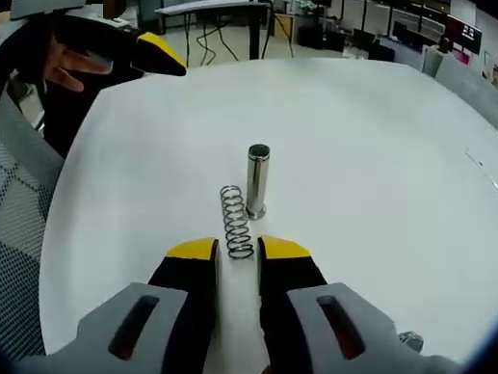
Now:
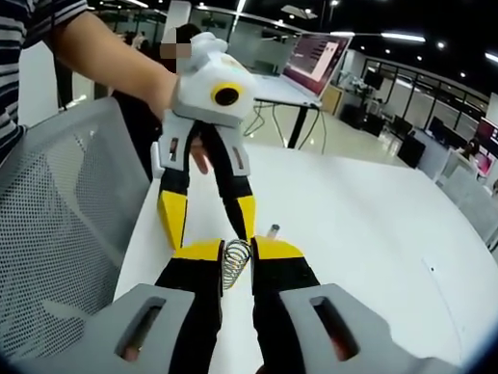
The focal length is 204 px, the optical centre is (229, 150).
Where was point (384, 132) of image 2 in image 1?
[347, 47]
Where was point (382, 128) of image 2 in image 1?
[344, 43]
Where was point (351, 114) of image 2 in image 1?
[308, 35]
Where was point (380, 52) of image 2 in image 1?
out of view
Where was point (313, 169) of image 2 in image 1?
[289, 71]
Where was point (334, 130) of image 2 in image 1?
[296, 56]
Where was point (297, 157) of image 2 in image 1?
[263, 65]
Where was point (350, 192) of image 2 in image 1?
[348, 87]
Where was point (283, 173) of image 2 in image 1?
[251, 82]
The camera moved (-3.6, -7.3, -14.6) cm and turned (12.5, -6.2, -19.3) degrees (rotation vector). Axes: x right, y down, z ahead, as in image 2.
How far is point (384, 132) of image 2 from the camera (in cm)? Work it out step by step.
In image 1: (347, 47)
Lens distortion: too large to triangulate
Estimated depth ≈ 445.7 cm
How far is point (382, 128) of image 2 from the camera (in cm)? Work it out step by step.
In image 1: (344, 43)
Lens distortion: too large to triangulate
Estimated depth ≈ 442.6 cm
